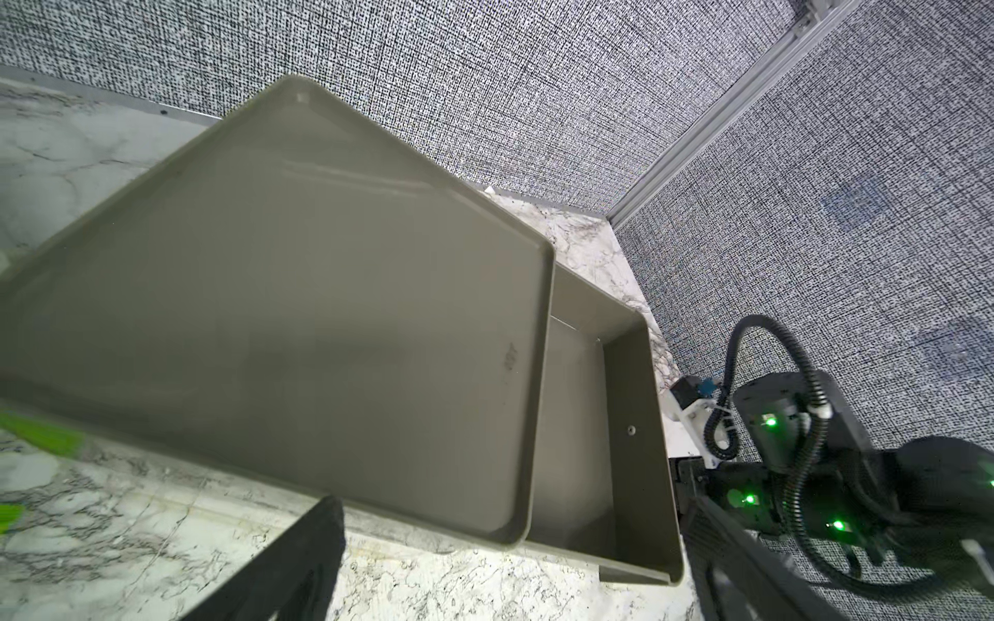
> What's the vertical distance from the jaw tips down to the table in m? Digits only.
0.269
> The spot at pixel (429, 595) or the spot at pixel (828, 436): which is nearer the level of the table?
spot at pixel (429, 595)
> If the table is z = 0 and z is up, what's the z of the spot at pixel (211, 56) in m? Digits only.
0.046
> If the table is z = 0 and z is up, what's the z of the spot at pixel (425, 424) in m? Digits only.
0.203
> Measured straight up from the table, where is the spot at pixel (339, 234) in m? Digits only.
0.204
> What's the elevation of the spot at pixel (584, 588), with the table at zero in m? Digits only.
0.000
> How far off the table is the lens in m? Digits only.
0.360
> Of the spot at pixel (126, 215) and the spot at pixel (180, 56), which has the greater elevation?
spot at pixel (126, 215)
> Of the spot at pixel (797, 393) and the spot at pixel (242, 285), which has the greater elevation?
spot at pixel (797, 393)
